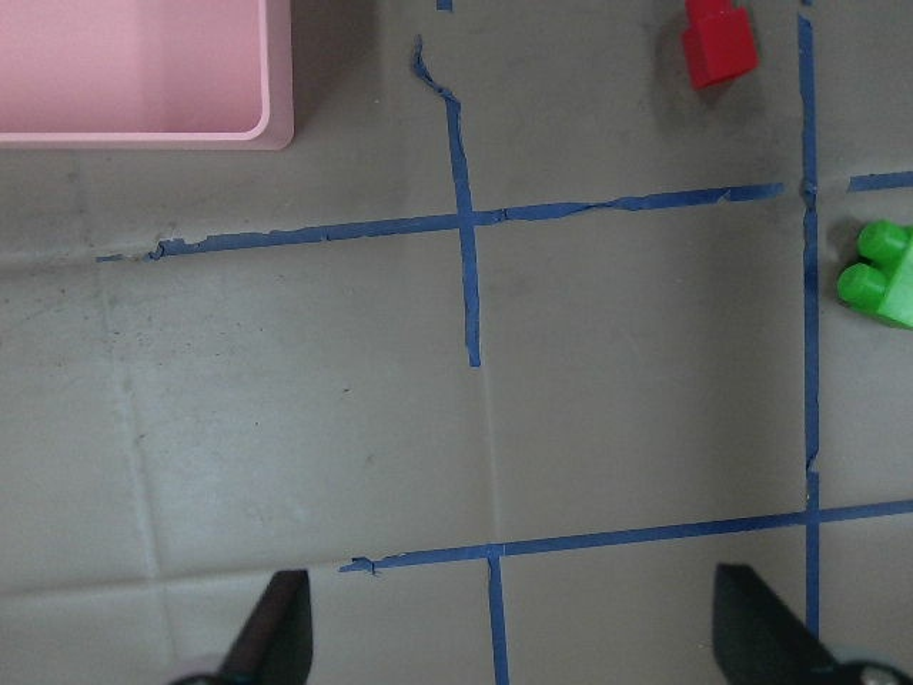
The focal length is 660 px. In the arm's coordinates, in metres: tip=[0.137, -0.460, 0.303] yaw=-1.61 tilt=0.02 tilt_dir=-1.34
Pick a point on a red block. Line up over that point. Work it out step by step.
Red block: pixel (718, 42)
Where the gripper would land: (468, 387)
Error right in the picture ≈ 0.157 m
Error up in the picture ≈ 0.220 m
Picture right, in the arm's axes = (cos(yaw), sin(yaw)) = (cos(-1.61), sin(-1.61)) = (-0.039, -0.999)
Picture up, in the arm's axes = (-sin(yaw), cos(yaw)) = (0.999, -0.039)
Move = error right × picture right + error up × picture up = 0.157 × (-0.039, -0.999) + 0.220 × (0.999, -0.039) = (0.214, -0.165) m
Target = tip + move = (0.137, -0.460) + (0.214, -0.165) = (0.351, -0.625) m
Length of the move = √(0.214² + (-0.165)²) = 0.270 m
Lined up before moving (within 0.02 m)? 0.270 ≥ 0.02, so no
